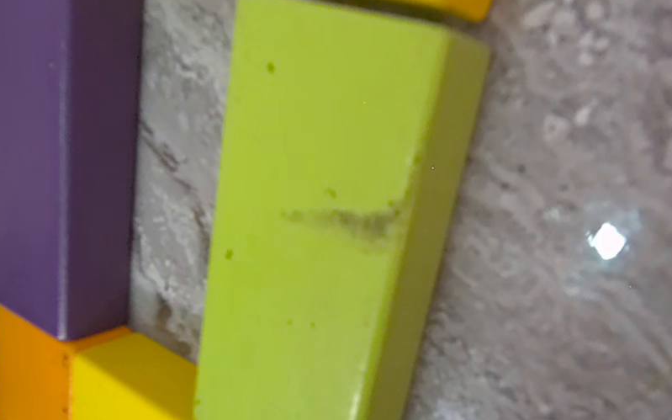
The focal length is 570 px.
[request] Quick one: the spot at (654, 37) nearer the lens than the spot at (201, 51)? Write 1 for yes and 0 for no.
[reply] 1
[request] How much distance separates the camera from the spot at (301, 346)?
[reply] 76 mm
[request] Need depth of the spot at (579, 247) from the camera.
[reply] 69 mm
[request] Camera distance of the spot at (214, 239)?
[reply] 83 mm
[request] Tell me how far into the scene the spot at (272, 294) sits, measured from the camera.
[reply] 78 mm
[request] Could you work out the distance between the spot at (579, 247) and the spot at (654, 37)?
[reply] 23 mm
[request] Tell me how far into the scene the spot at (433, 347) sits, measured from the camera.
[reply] 81 mm
